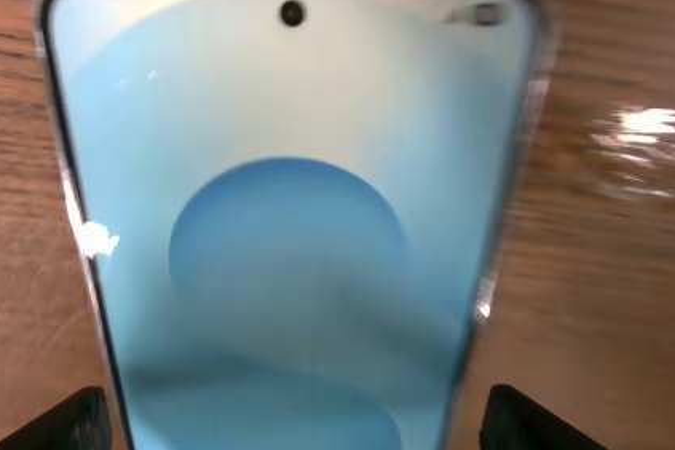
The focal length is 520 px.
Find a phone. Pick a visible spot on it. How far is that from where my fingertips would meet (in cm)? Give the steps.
Where the fingertips would meet: at (293, 414), depth ≈ 9.5 cm
Phone: at (292, 104), depth ≈ 8.1 cm
Ahead = object depth - fingertip depth = 8.1 - 9.5 = -1.4 cm
Right of the fingertips ≈ 0.0 cm
Down from the fingertips ≈ -5.4 cm
Distance = sqrt(ahead^2 + right^2 + down^2) = sqrt((-1.4)^2 + 0.0^2 + (-5.4)^2) = 5.6 cm
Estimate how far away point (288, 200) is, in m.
0.09
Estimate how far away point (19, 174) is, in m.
0.09
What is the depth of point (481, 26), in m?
0.08
